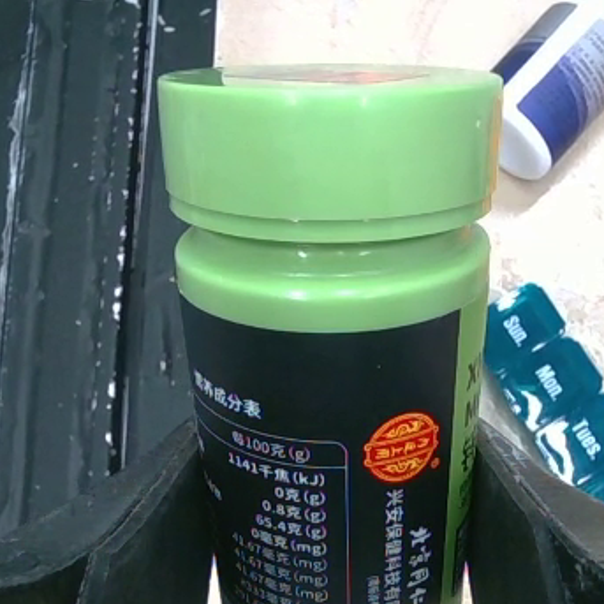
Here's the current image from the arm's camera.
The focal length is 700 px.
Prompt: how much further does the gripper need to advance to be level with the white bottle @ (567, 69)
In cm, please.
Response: 19.7

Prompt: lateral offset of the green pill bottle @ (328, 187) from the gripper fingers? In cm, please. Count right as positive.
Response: -0.1

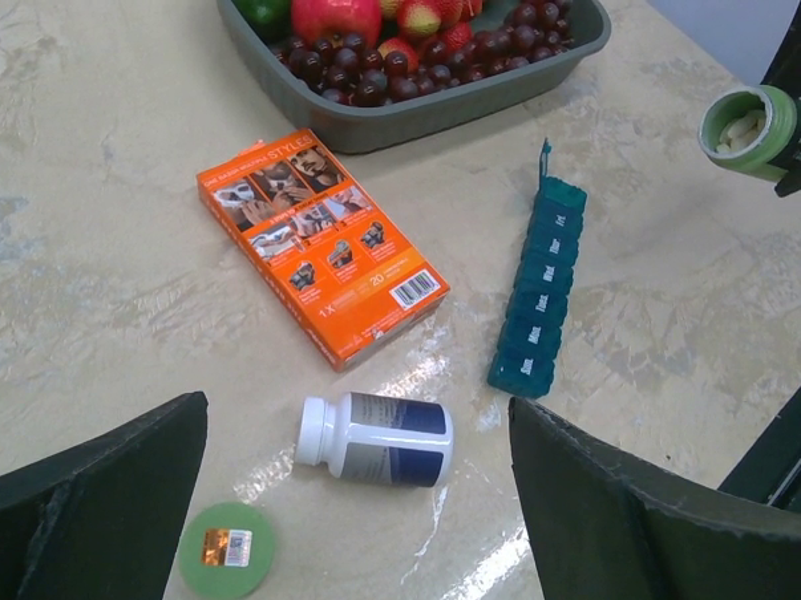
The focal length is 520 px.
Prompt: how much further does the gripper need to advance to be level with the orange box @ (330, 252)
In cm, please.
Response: 19.8

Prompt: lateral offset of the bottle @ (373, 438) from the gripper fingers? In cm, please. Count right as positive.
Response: 0.3

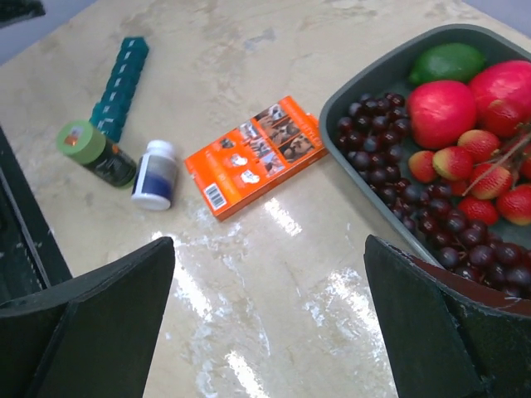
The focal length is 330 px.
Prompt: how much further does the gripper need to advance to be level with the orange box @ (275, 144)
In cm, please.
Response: 25.4

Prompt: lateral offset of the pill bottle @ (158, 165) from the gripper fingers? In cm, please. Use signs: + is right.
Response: -14.8

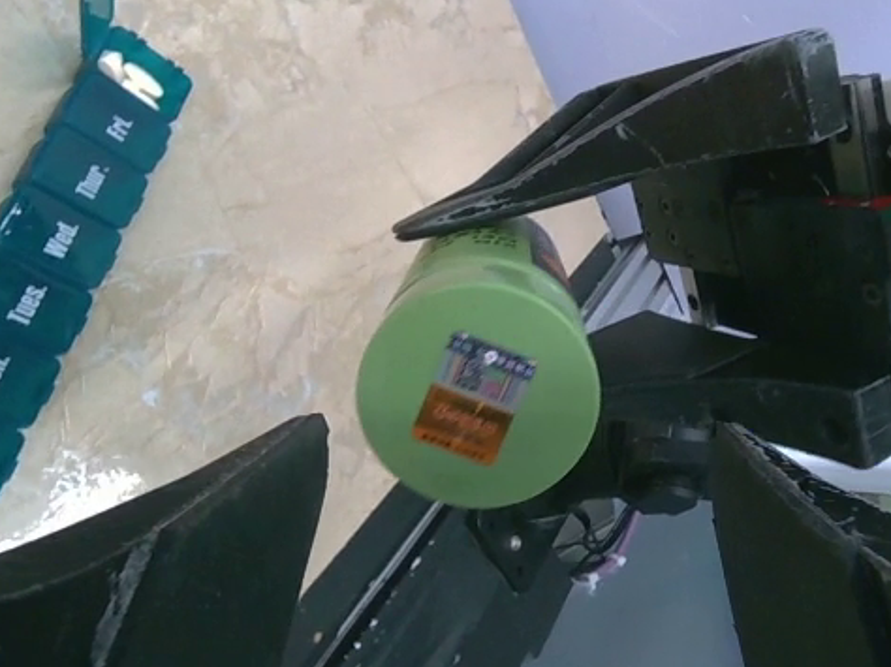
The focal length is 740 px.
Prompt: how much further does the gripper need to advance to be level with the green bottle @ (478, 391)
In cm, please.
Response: 0.6

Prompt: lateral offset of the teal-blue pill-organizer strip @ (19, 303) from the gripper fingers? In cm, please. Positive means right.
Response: -18.4

